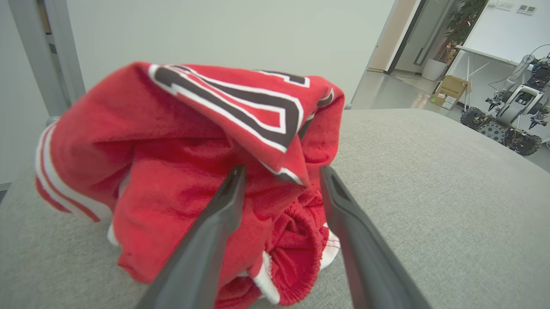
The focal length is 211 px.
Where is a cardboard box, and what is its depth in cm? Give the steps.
Position in the image: (449, 92)
Opposite edges: (438, 85), (459, 98)
Apparent span = √((459 − 438)² + (98 − 85)²) = 25 px
Real span ≈ 27.4 cm
Depth = focal length × real span ÷ apparent span = 211 × 27.4 ÷ 25 = 231.3 cm
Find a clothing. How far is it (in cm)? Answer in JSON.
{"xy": [171, 171], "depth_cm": 9.9}
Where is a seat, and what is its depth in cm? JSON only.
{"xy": [429, 192], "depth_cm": 29.8}
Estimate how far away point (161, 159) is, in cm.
9.9
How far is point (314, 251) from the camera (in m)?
0.139
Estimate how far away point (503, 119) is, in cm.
179.8
